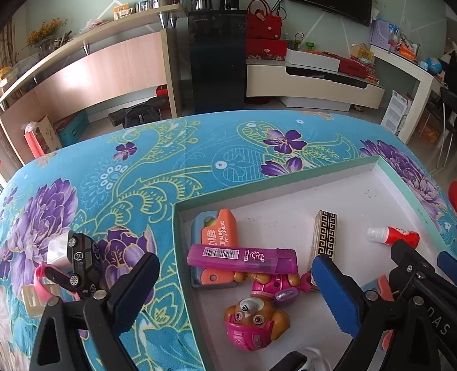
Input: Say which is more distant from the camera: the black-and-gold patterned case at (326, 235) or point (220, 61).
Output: Point (220, 61), by depth.
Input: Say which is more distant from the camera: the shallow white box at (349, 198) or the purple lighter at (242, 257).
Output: The shallow white box, by depth.
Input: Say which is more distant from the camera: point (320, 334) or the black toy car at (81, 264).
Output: The black toy car at (81, 264), by depth.
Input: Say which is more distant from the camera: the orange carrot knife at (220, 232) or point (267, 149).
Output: Point (267, 149), by depth.
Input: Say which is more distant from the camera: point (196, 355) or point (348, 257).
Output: Point (348, 257), by depth.
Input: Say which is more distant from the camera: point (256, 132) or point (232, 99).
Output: Point (232, 99), by depth.
